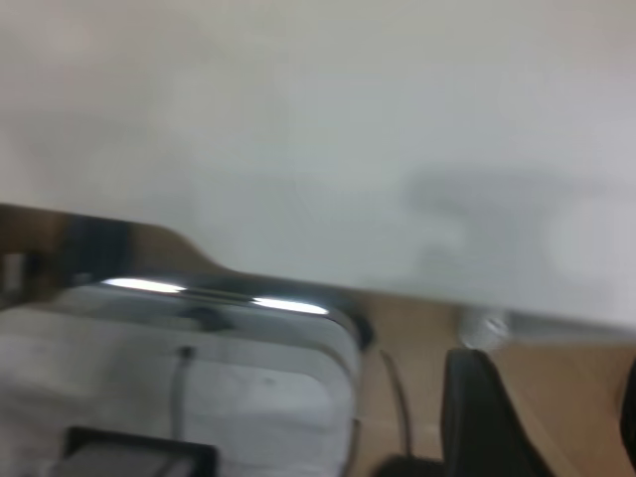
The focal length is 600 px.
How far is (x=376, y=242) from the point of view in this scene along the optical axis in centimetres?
40.4

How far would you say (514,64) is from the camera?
38.9 cm

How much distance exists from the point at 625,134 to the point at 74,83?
1.194ft

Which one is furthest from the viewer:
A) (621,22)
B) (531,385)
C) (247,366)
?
(531,385)

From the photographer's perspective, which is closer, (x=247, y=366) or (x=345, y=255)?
(x=345, y=255)

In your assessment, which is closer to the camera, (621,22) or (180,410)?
(621,22)

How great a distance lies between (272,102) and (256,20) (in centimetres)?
5.5

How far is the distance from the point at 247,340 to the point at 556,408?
24.82 inches

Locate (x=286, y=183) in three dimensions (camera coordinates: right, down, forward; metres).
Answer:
(-0.017, -0.041, 0.407)

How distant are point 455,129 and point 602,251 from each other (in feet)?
0.403

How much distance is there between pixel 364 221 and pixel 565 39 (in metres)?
0.170

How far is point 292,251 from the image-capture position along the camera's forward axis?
41.0cm

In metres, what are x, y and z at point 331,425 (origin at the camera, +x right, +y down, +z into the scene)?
(0.022, 0.210, 0.700)

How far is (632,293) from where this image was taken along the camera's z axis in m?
0.393

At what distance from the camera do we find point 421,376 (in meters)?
1.081

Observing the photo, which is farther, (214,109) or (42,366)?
(42,366)

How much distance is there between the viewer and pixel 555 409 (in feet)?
3.473

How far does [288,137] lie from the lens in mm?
405

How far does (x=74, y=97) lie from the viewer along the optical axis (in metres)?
0.417

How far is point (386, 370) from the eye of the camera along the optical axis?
1082mm

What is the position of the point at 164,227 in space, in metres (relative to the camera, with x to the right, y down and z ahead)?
(-0.102, -0.011, 0.417)

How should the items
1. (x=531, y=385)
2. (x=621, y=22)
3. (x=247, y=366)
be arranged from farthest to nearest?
(x=531, y=385) → (x=247, y=366) → (x=621, y=22)

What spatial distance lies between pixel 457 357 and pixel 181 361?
0.627 metres
